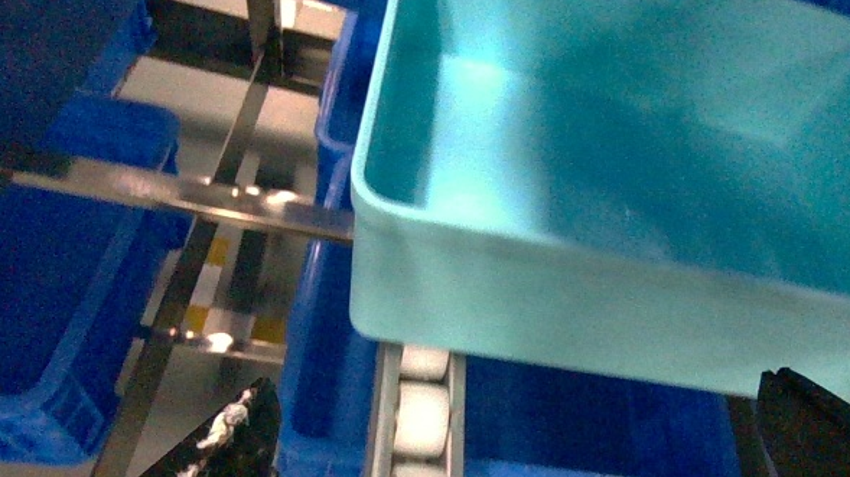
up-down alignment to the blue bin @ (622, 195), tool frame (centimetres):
down: 7.7
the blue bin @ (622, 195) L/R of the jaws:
right
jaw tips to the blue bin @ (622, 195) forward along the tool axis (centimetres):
25.9
